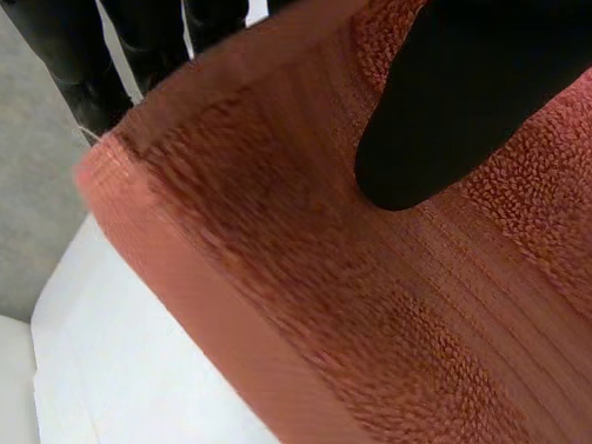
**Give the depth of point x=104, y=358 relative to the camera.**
Somewhere near 15.9 inches.

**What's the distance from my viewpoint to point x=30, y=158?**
About 23.7 inches.

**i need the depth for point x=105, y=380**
Roughly 15.1 inches from the viewpoint.

